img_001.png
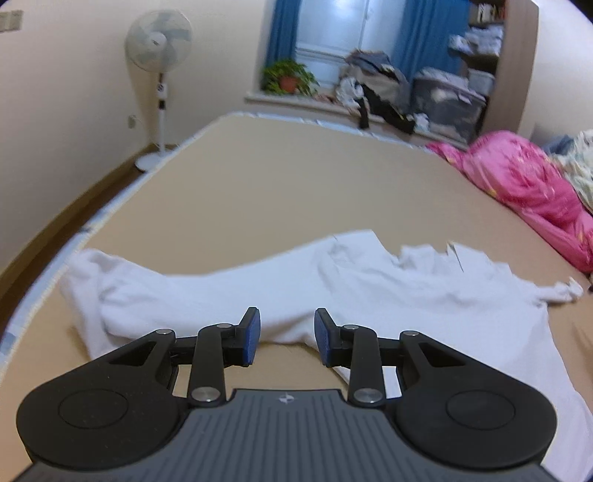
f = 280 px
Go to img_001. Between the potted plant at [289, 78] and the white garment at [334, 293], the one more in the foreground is the white garment.
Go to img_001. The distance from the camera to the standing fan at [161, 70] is 4.5 feet.
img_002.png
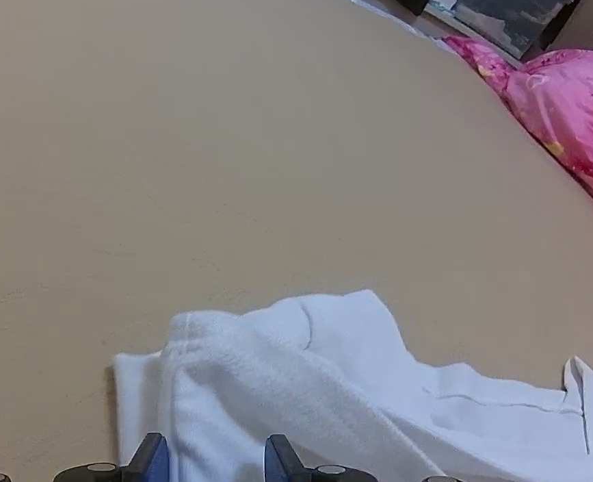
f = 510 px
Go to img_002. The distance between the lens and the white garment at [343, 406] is 0.6 feet.
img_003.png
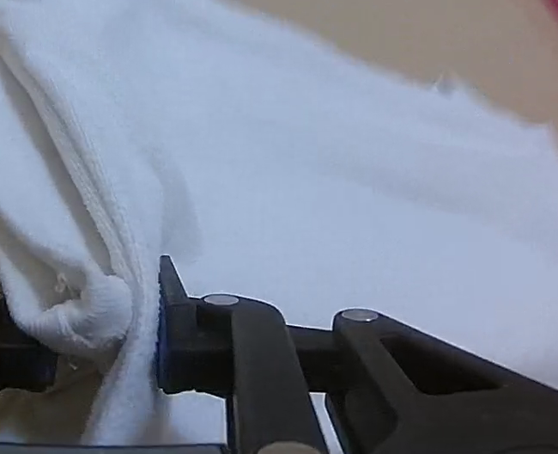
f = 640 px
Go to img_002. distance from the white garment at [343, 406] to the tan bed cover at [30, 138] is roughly 0.8 feet
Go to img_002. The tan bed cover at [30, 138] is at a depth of 1.0 feet.
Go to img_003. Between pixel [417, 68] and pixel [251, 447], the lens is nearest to pixel [251, 447].
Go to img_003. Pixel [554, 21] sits 3.3 feet from the camera.
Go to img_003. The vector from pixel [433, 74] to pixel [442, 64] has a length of 0.1 feet.
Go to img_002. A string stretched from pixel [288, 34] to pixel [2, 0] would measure 1.4 feet.
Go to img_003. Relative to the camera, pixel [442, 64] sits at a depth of 1.7 feet.
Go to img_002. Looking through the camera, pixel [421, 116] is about 2.4 feet away.
